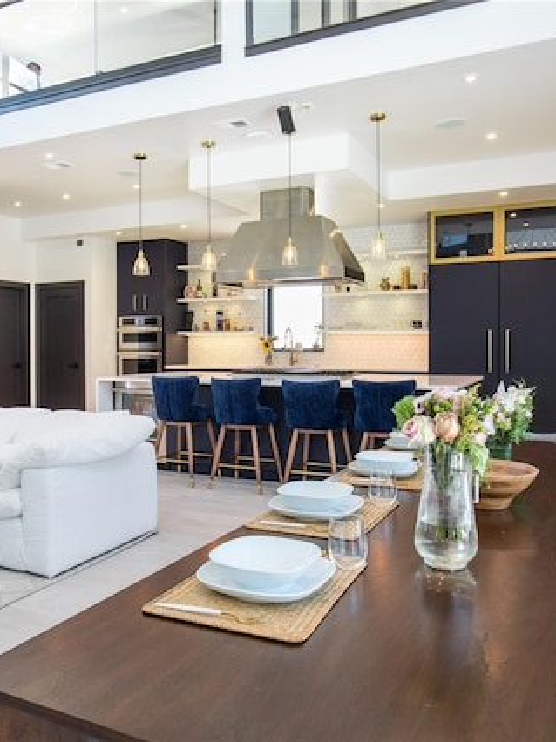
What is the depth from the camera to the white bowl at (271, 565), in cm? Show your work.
Edges: (208, 556), (320, 556)
Real size across the view ≈ 22.7 cm
Size in the image = 320 - 208 = 112 px
Focal length ≈ 660 px
Distance = focal length × real size / size in the image = 660 × 22.7 / 112 = 133.8 cm
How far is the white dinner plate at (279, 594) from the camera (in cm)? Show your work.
Edges: (195, 576), (335, 571)
Real size across the view ≈ 26.4 cm
Size in the image = √((335 - 195)² + (576 - 571)²) = 140 px
Distance = focal length × real size / size in the image = 660 × 26.4 / 140 = 124.5 cm
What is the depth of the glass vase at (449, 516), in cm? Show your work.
Edges: (446, 447), (445, 571)
Real size across the view ≈ 26.2 cm
Size in the image = √((446 - 445)² + (571 - 447)²) = 124 px
Distance = focal length × real size / size in the image = 660 × 26.2 / 124 = 139.5 cm
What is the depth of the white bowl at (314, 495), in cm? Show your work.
Edges: (276, 491), (352, 491)
Real size across the view ≈ 21.0 cm
Size in the image = 352 - 276 = 76 px
Distance = focal length × real size / size in the image = 660 × 21.0 / 76 = 182.4 cm
